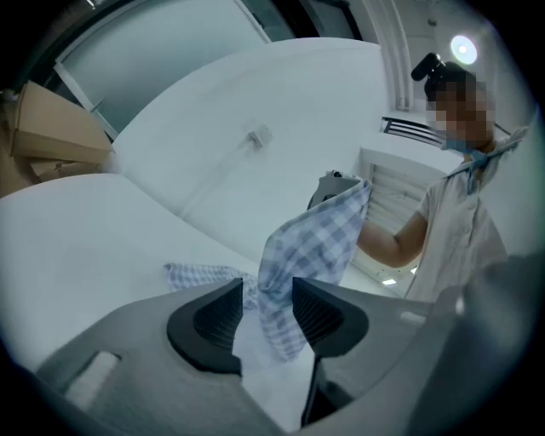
How far is the point at [156, 213] from me, looking through this camera?
[A] 0.061 meters
[B] 0.306 meters
[C] 0.105 meters
[D] 0.179 meters
Answer: [B]
Give the depth of the point at [243, 201] relative to the camera.
[A] 0.620 meters
[B] 1.780 meters
[C] 0.366 meters
[D] 1.050 meters
Answer: [A]
Say the depth of the point at [185, 309].
[A] 0.014 meters
[B] 0.025 meters
[C] 0.045 meters
[D] 0.080 meters
Answer: [C]
Compared with the point at [325, 124], is the point at [185, 182] farther from the camera?
[A] No
[B] Yes
Answer: [A]
Distance from camera to the point at [299, 121]: does it exceed 0.4 meters?
[A] Yes
[B] No
Answer: [A]
